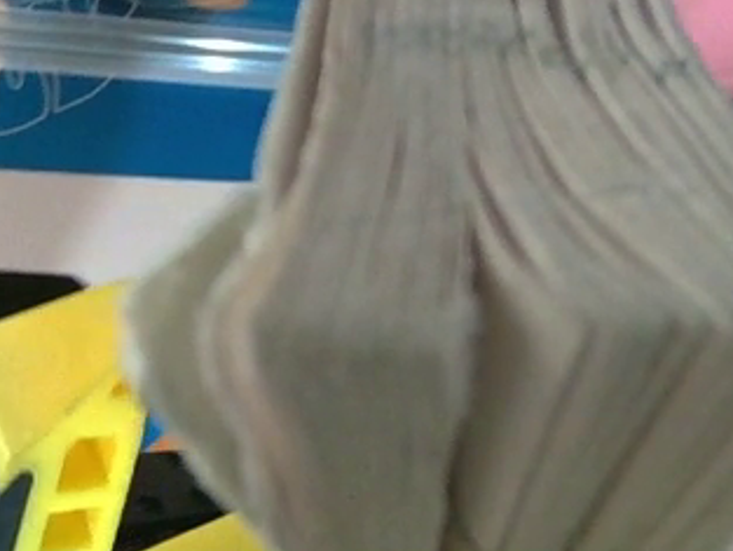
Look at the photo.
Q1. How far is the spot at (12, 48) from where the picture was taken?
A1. It's roughly 850 mm from the lens.

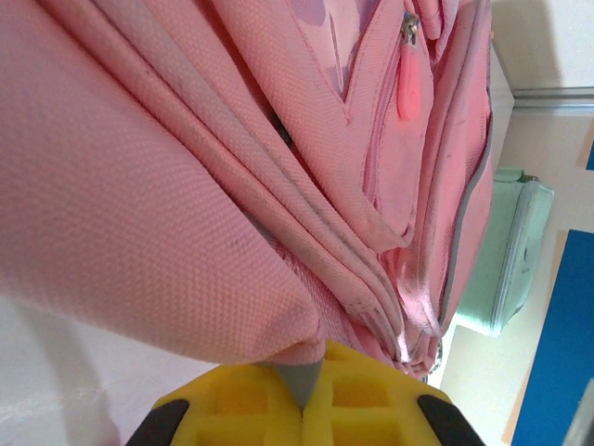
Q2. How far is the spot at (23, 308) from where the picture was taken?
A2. It's roughly 145 mm from the lens.

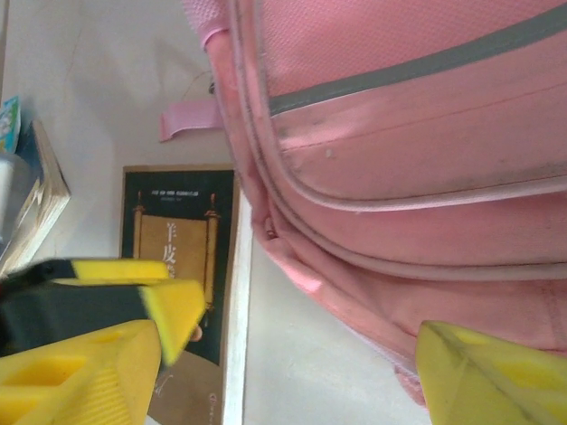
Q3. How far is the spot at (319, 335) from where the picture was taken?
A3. It's roughly 230 mm from the lens.

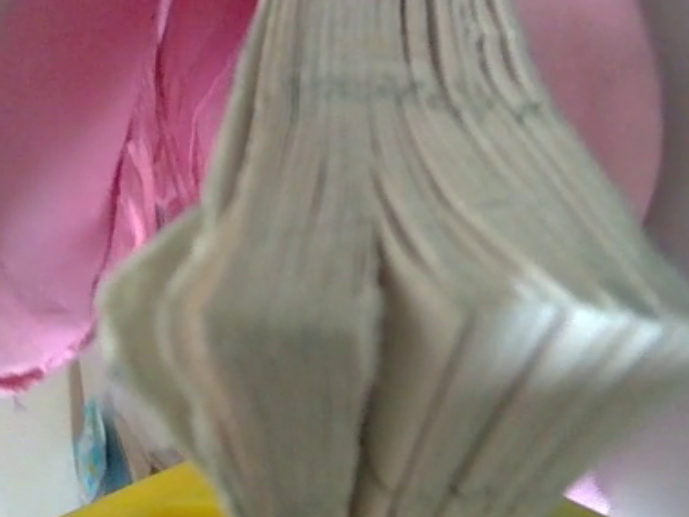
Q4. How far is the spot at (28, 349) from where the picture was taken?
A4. It's roughly 274 mm from the lens.

